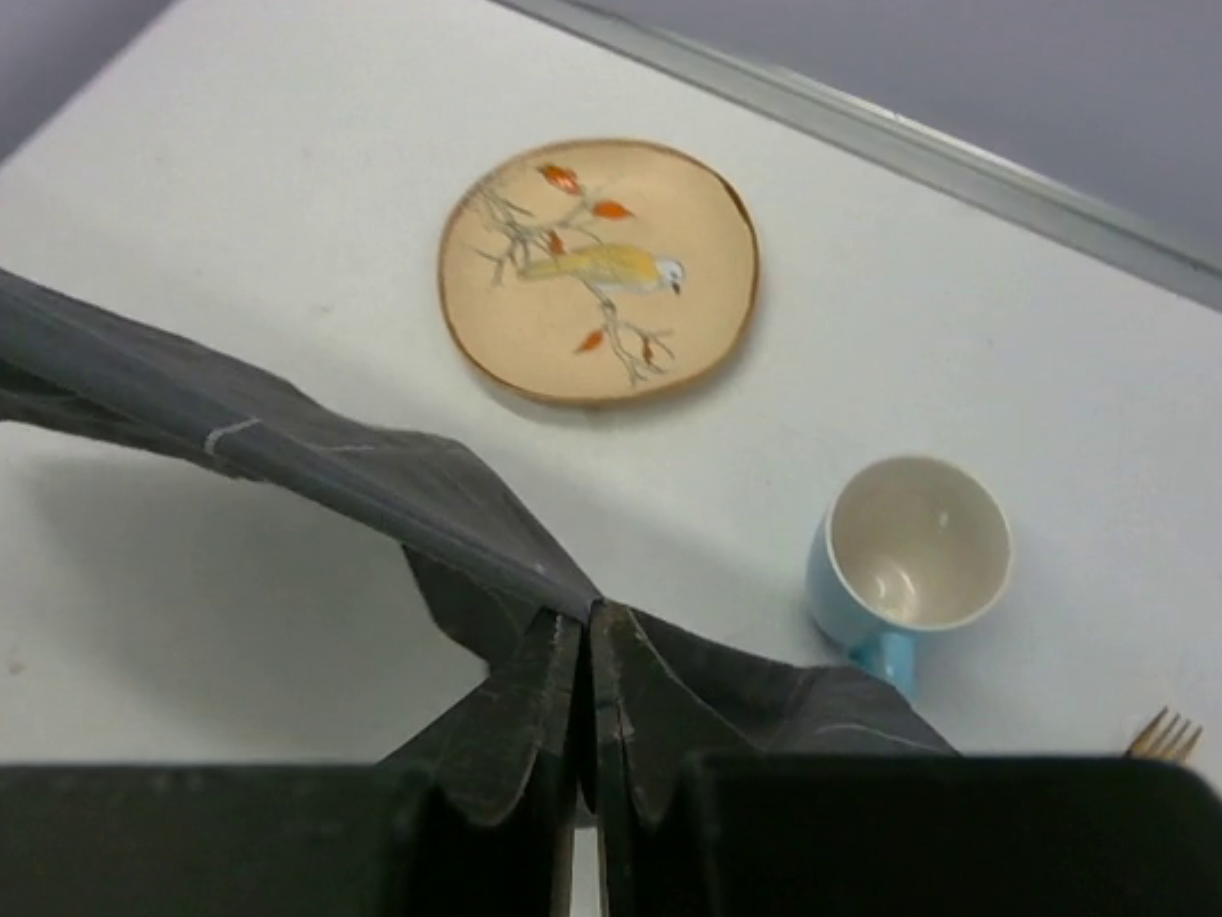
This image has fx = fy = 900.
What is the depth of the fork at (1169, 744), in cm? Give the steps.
True size ≈ 2.5 cm
Edge pixels: (1141, 728), (1188, 756)
Size in pixels = √((1188 - 1141)² + (756 - 728)²) = 55 px
Distance = focal length × true size / size in pixels = 900 × 2.5 / 55 = 40.9 cm
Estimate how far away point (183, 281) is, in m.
0.586
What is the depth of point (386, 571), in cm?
50.0
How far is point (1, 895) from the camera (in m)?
0.031
